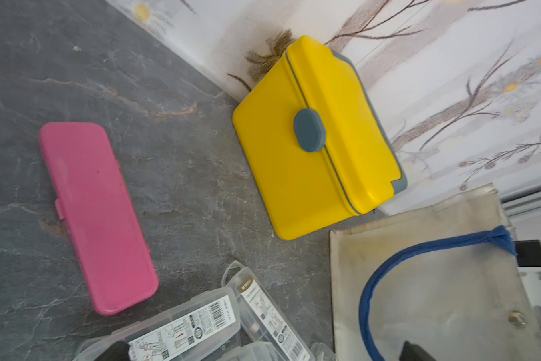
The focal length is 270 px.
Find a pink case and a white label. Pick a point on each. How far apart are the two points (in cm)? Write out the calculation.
Pink case: at (92, 204), depth ≈ 21.9 cm
White label: at (159, 346), depth ≈ 19.4 cm
Offset across the image ≈ 11.6 cm
Depth offset = 21.9 - 19.4 = 2.5 cm
Distance = √(offset across the image² + depth offset²) = √(11.6² + 2.5²) = 11.9 cm
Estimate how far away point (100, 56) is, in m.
0.29
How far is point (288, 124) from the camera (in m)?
0.32
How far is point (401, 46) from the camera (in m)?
0.40
